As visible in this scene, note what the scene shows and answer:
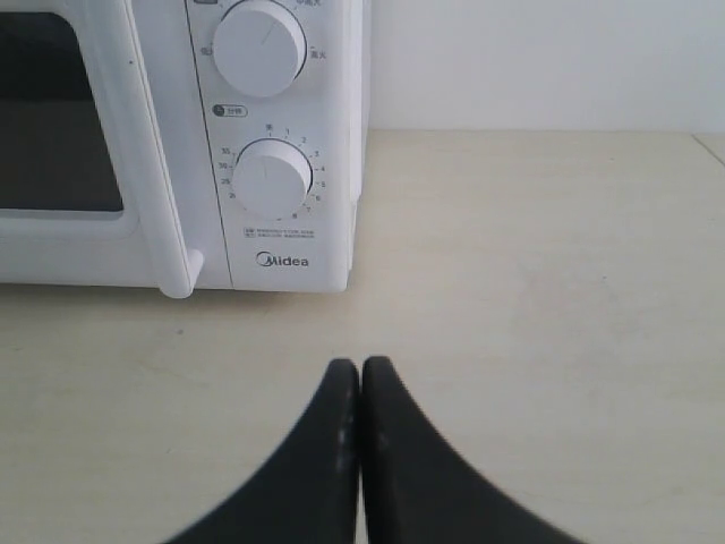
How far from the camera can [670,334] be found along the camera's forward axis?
37.7 centimetres

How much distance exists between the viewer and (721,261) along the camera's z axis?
445mm

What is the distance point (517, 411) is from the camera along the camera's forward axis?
1.060ft

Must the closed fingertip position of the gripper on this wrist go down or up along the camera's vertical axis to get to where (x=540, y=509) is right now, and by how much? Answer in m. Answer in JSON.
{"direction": "down", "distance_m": 0.095}

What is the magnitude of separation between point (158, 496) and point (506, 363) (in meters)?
0.213

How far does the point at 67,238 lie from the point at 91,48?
0.143 m

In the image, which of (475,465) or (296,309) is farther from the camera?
(296,309)

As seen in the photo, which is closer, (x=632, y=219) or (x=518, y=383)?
(x=518, y=383)

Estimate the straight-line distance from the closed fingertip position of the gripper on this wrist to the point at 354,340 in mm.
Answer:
253

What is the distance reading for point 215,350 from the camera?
1.198ft

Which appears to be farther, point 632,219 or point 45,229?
point 632,219

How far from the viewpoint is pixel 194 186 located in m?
0.342

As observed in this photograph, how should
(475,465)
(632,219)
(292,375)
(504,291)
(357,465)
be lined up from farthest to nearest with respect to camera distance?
(632,219), (504,291), (292,375), (475,465), (357,465)

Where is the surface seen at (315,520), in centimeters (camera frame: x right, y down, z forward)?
(-0.5, 3.1, 6.3)

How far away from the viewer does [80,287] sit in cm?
41.9

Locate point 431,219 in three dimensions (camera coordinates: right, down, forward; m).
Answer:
(0.063, -0.026, 0.500)

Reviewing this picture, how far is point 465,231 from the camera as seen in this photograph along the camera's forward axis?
0.482 metres

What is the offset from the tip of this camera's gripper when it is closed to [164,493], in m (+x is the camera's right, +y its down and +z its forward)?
(-0.098, 0.091, 0.163)

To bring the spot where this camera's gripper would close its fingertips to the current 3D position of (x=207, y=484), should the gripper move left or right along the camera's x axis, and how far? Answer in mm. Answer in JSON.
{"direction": "left", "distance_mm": 77}

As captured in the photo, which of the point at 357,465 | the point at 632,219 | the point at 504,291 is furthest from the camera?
the point at 632,219

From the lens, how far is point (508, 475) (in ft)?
0.950

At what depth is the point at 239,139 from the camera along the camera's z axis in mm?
321

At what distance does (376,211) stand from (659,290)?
23.6 cm

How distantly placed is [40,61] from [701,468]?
413 millimetres

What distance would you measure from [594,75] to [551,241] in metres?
0.254

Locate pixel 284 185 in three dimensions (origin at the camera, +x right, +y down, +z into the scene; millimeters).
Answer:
(-43, -36, 321)

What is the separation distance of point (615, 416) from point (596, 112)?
1.391 feet
